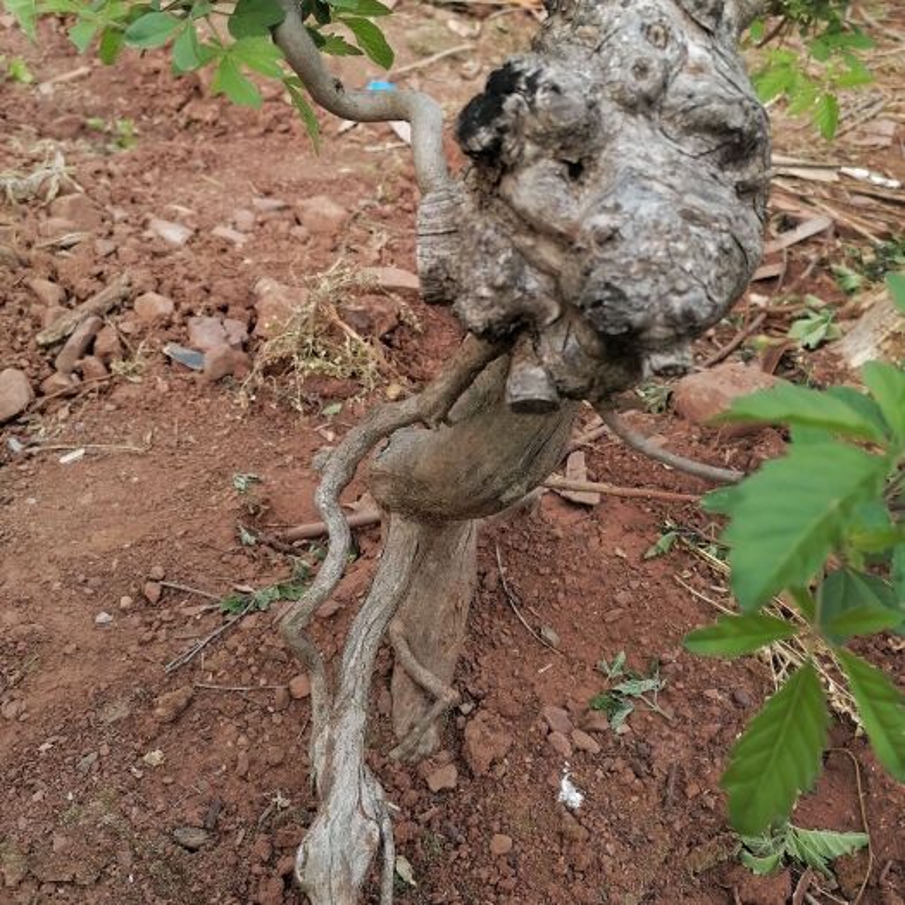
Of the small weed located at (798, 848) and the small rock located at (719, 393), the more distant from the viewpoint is the small rock.
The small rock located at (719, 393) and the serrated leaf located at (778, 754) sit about 79 cm from each other.
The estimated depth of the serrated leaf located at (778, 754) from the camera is 72 cm.
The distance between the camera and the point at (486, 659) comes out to 121 cm.
